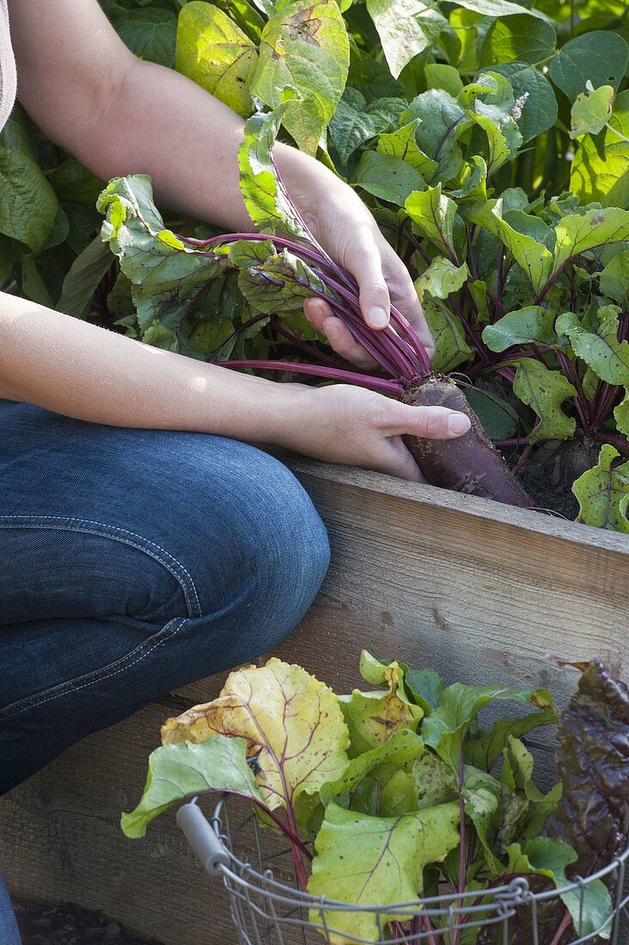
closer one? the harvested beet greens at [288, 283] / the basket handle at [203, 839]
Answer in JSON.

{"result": "basket handle"}

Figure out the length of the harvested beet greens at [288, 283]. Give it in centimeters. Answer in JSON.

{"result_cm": 39.3}

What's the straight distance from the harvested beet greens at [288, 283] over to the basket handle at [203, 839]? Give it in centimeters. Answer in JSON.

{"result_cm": 44.9}

